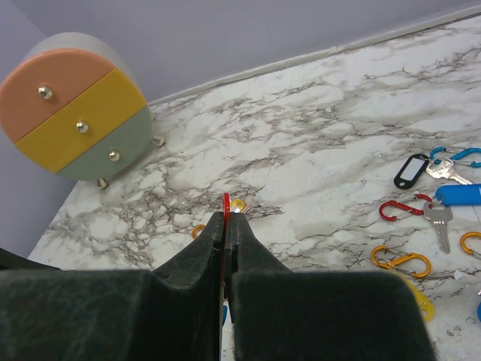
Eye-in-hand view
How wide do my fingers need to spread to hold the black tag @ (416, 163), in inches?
That'd be about 0.8 inches.
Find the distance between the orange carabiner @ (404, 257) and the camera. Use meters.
Around 0.277 meters.
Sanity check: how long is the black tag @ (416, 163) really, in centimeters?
It comes to about 4.7 centimeters.
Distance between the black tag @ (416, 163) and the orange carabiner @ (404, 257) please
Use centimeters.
Best guess: 11.4 centimeters.
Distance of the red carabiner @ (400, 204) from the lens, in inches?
About 12.1 inches.
